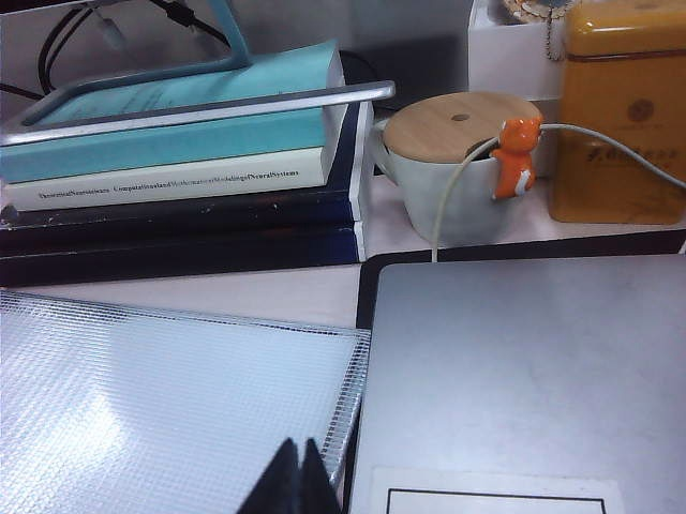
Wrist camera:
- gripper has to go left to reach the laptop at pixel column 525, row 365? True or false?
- False.
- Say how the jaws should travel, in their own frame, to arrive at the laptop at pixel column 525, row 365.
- Right by 9.0cm, down by 8.3cm and forward by 10.9cm.
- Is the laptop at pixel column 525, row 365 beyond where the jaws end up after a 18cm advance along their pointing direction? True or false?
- False.
